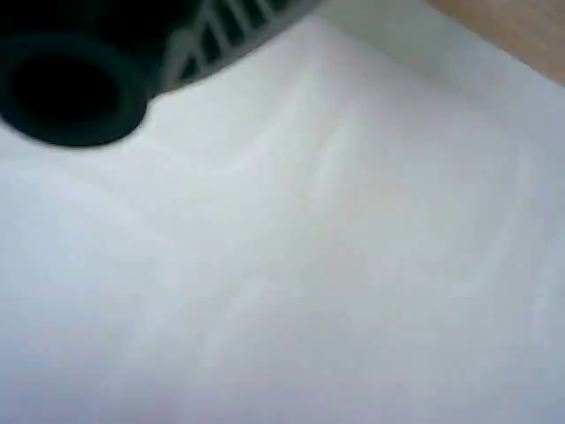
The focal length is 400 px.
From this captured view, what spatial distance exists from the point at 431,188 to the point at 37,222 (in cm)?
11.7

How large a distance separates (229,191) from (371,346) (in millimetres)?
64

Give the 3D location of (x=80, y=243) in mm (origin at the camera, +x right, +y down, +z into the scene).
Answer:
(-55, 11, 114)

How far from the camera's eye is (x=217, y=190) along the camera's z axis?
0.12 metres

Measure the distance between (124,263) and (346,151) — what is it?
0.07 metres

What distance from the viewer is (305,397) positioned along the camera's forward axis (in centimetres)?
11.9

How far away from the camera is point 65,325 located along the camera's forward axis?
11.2 centimetres

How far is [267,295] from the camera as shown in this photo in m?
0.12

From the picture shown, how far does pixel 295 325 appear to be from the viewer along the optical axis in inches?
4.68

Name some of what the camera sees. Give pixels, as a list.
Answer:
- black sleeve [70, 94]

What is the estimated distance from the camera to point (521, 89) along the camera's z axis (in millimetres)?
133

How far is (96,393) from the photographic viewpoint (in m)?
0.11

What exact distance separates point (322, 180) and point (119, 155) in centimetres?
6.0

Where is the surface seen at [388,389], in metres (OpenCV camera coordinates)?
(0.034, 0.056, 0.123)

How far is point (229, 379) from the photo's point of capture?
0.382 ft
